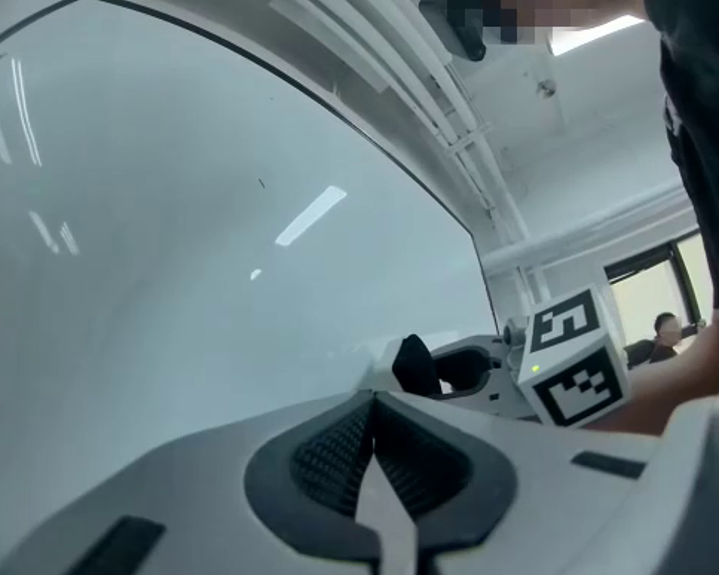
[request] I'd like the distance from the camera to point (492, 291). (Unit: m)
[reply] 2.27
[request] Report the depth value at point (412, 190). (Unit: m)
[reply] 0.51
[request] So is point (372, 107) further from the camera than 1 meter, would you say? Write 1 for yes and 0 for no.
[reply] 1
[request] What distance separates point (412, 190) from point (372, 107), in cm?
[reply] 142
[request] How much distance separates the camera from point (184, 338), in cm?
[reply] 14
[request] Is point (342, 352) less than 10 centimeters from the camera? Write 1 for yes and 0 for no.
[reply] 0
